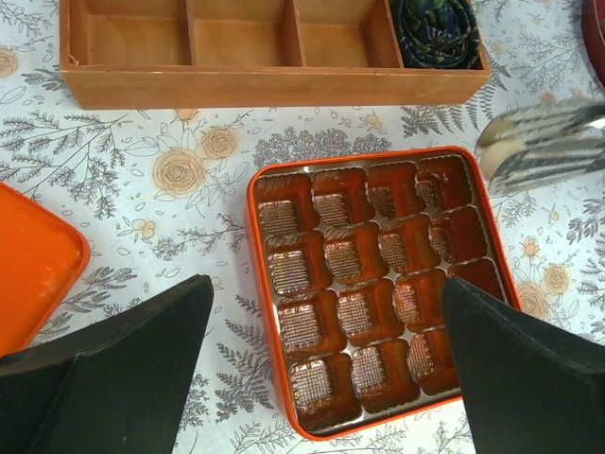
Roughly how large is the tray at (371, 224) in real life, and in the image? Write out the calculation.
True span ~ 18.2 cm
Edge pixels: (363, 155), (409, 412)
Span in the image = sqrt((409 - 363)**2 + (412 - 155)**2) = 261 px
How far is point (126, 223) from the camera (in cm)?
30.3
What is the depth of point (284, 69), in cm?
31.5
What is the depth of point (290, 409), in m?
0.246
